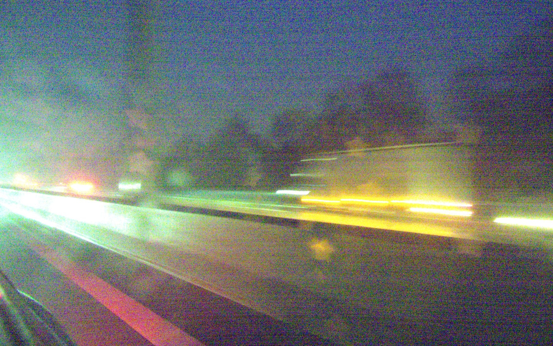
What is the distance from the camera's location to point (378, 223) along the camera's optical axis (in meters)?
14.8

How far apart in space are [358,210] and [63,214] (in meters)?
13.0

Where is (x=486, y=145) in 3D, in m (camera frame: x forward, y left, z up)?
(12.04, -8.99, 1.08)

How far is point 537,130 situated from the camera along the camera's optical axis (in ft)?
95.4

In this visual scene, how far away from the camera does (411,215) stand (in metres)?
14.1

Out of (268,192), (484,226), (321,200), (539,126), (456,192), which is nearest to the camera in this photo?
(484,226)

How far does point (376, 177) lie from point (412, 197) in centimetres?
196

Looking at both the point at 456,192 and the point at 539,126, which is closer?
the point at 456,192

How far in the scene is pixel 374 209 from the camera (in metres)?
15.0

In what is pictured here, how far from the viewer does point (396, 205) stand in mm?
14306

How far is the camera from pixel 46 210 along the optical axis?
10706 mm

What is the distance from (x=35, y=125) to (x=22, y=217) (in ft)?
46.8

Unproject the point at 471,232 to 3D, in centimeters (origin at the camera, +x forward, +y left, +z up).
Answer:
(1206, -836, -246)

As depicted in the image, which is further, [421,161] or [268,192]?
[268,192]

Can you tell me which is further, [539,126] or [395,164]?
[539,126]

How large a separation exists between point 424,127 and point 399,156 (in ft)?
5.66

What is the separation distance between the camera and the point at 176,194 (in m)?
47.9

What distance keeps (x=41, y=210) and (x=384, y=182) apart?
15061 millimetres

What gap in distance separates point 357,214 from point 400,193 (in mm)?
2547

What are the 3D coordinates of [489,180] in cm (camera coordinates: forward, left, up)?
(1189, -897, -36)

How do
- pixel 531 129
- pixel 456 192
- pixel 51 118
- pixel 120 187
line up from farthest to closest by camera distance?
1. pixel 120 187
2. pixel 531 129
3. pixel 456 192
4. pixel 51 118

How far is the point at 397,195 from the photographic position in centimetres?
1427

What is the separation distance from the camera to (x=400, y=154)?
14.3 metres
